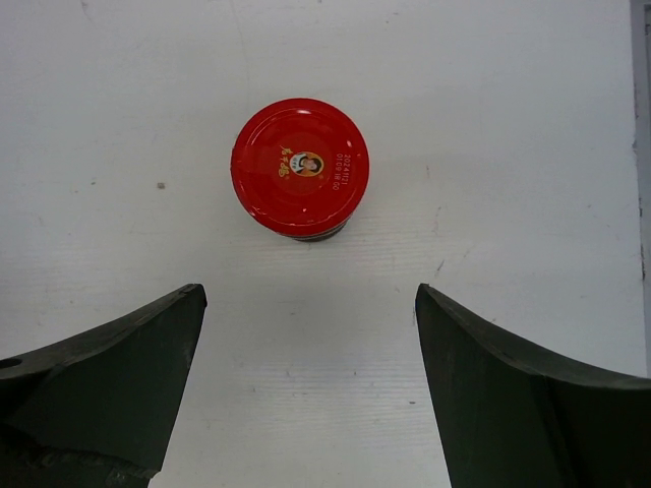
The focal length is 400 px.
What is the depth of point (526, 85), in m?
0.323
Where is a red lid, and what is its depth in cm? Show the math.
Position in the image: (299, 162)
Edges: (231, 167), (368, 167)
Apparent size = 368 - 231 = 137 px
Actual size ~ 6.4 cm
Depth = focal length * actual size / apparent size = 400 * 6.4 / 137 = 18.7 cm
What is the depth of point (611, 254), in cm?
32.1
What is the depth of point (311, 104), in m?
0.187
